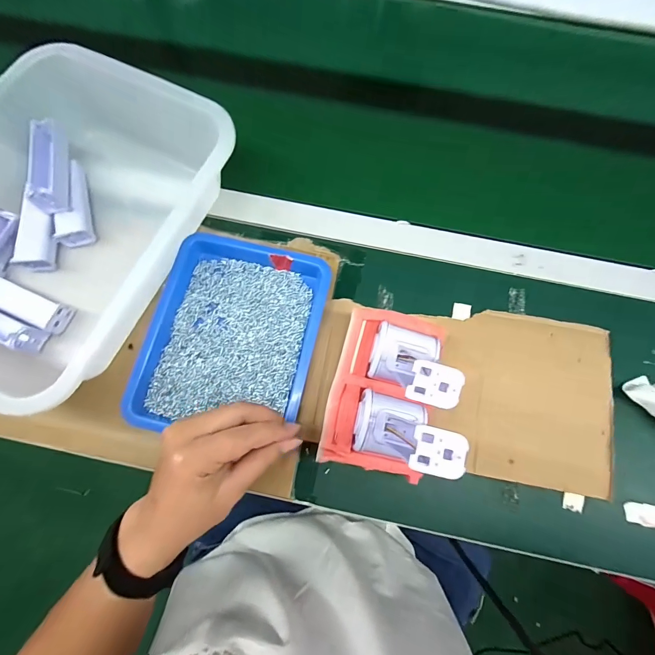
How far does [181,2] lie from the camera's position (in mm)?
645

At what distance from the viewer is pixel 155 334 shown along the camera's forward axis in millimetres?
363

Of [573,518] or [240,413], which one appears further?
[573,518]

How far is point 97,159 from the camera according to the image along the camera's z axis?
1.468 ft

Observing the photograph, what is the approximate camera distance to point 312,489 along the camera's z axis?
0.352m

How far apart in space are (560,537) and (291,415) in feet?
0.977

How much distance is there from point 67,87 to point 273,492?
0.525 meters

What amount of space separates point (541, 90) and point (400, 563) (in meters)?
1.383

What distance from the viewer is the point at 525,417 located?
0.370m

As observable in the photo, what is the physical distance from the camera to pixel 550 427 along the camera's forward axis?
367mm

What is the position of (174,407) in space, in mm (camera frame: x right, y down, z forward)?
(-160, 83, 356)

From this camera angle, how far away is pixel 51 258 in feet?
1.313

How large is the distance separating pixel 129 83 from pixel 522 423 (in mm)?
617

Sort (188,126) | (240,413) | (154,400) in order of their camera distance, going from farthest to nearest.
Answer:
1. (188,126)
2. (154,400)
3. (240,413)

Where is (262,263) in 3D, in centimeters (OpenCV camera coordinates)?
(-7.7, -7.6, 40.5)

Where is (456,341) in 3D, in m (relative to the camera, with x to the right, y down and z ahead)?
(0.148, 0.016, 0.391)

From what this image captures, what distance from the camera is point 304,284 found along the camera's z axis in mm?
401

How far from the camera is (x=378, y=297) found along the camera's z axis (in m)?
0.409

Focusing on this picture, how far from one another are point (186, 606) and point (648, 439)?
20.28 inches

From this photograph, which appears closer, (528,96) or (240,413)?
(240,413)

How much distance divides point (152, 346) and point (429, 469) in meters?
0.301

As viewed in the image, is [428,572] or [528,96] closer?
[428,572]

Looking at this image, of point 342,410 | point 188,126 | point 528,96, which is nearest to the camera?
point 342,410
